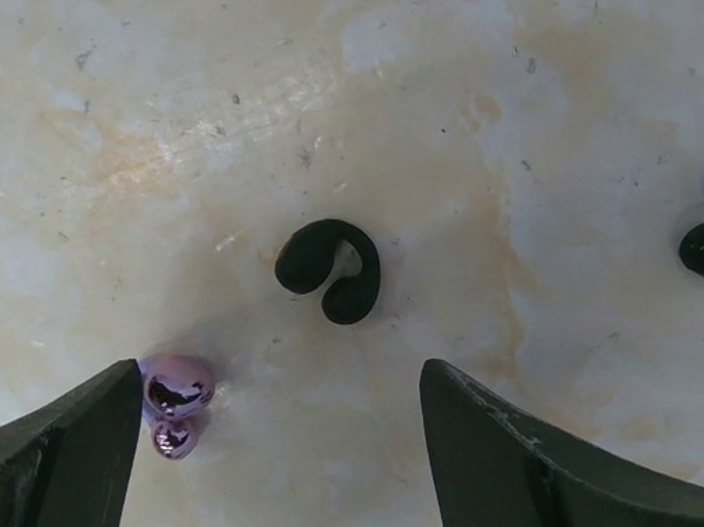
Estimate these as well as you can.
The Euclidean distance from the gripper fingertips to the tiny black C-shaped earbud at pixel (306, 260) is 0.029 m.
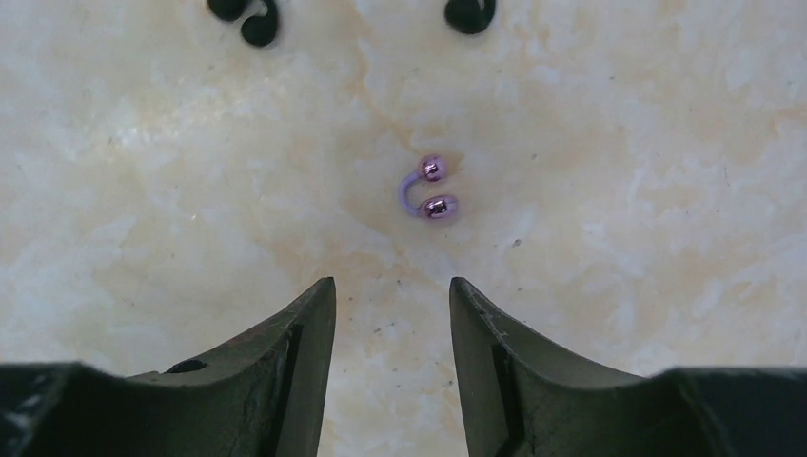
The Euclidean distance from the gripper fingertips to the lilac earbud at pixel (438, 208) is 0.063 m.
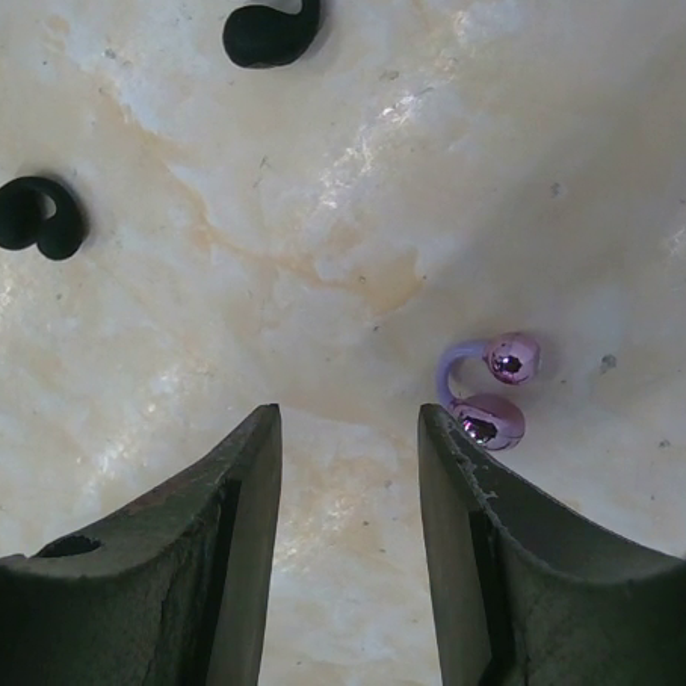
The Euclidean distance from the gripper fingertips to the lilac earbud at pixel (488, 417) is 0.039 m.
